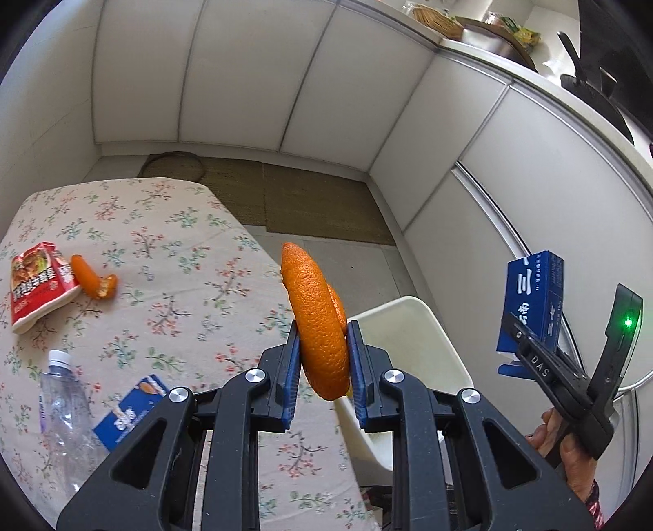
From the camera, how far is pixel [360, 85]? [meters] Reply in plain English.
From where the picture was taken, pixel [360, 85] is about 0.710 meters away.
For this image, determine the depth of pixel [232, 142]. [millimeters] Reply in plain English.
From the viewpoint of this photo, pixel [232, 142] is 805 millimeters away.
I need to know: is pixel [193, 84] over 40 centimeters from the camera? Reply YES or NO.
YES.
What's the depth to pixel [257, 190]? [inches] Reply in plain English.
Pixel [257, 190] has a depth from the camera of 32.6 inches.
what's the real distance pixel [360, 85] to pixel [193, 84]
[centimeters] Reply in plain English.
The distance of pixel [360, 85] from pixel [193, 84] is about 57.2 centimeters.
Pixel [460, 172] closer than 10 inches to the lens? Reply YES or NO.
NO.
